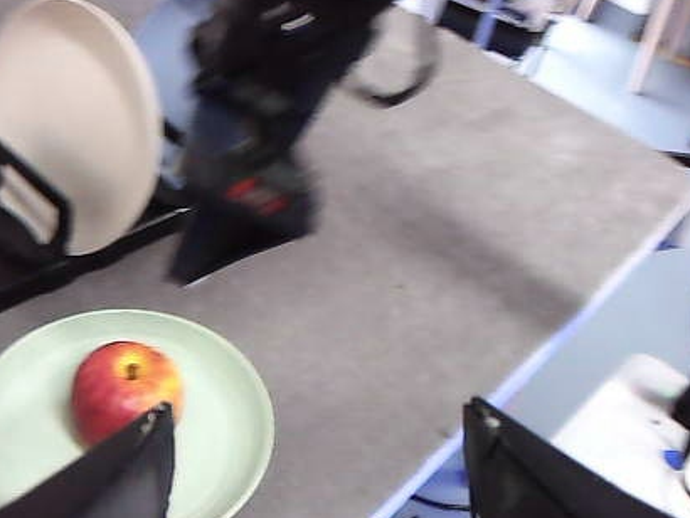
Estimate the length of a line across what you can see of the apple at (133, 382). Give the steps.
True size ≈ 7.2 cm
Edge pixels: (70, 405), (178, 367)
Apparent size = √((178 − 70)² + (405 − 367)²) = 114 px
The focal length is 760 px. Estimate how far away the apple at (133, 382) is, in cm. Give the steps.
Depth = focal length × true size / apparent size = 760 × 7.2 / 114 = 48.0 cm
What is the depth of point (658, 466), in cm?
61.9
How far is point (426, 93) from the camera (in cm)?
99.7
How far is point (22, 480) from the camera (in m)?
0.492
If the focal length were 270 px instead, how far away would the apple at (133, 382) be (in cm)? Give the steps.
Depth = focal length × true size / apparent size = 270 × 7.2 / 114 = 17.1 cm
